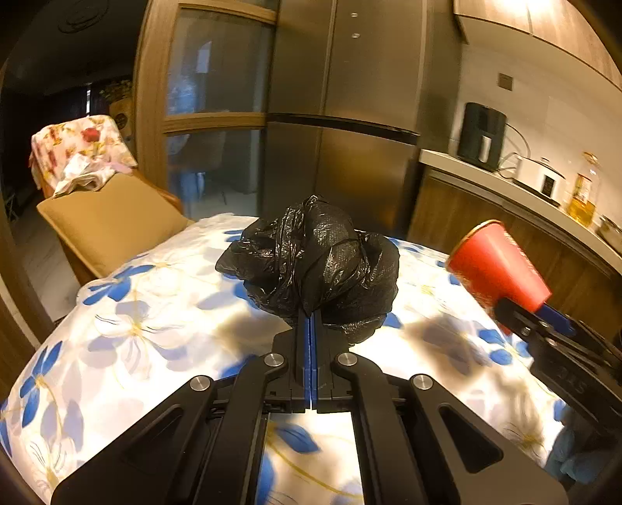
The crumpled black trash bag @ (311, 267) to the steel fridge @ (350, 136), how far? -> 78 centimeters
If I'm looking through this camera, how far away is the point at (428, 274)? -> 33 centimeters
Guess how far the point at (278, 191) is from the lens. -> 112 centimeters
Depth ordering question: the flowered tablecloth @ (147, 310) in front of the point at (406, 401) relative to the camera? -> no
I want to know how far the steel fridge @ (350, 136) is from the camera. -> 76 centimeters
